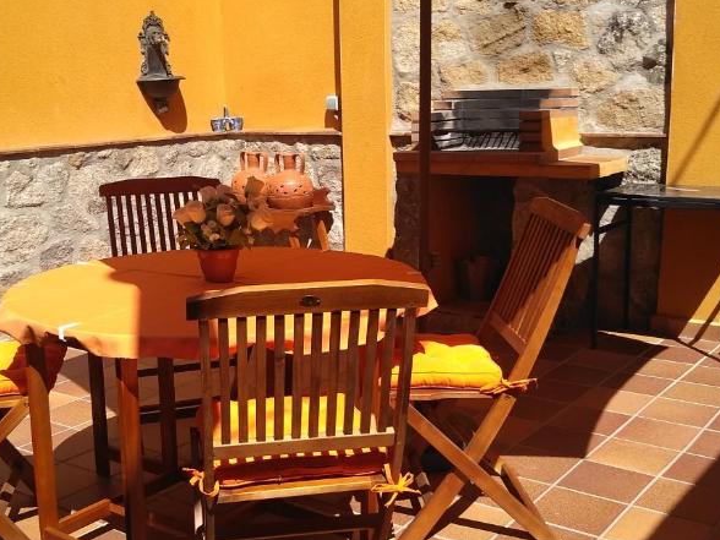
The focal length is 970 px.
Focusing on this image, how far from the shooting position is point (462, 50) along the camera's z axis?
5.75 meters

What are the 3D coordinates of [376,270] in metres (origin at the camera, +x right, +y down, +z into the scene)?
(0.05, 0.00, 3.12)

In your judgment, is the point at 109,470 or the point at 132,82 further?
the point at 132,82

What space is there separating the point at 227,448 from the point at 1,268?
11.7ft

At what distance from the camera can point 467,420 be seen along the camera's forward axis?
3.98 meters

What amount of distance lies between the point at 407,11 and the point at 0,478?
11.8 ft

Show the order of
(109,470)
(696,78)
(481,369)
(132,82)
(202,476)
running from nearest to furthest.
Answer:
(202,476) < (481,369) < (109,470) < (696,78) < (132,82)

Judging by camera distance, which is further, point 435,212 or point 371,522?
point 435,212

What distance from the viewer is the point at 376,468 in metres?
2.30

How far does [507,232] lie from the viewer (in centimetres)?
605

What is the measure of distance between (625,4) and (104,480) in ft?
11.8

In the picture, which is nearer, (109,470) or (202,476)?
(202,476)

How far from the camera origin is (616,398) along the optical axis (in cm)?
433

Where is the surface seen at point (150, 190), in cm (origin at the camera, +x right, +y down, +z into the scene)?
(-90, -34, 409)

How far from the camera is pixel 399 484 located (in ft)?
7.43

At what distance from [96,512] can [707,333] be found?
11.4ft

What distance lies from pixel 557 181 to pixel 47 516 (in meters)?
3.45

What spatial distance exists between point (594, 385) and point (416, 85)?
7.23 feet

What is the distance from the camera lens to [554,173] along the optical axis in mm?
4796

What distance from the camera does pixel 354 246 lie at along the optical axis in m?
6.15

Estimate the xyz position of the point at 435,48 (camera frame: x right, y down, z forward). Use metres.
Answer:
(0.44, -1.31, 5.81)

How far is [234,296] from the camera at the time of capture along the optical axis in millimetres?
1963

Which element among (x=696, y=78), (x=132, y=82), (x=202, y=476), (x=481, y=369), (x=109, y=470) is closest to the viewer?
(x=202, y=476)
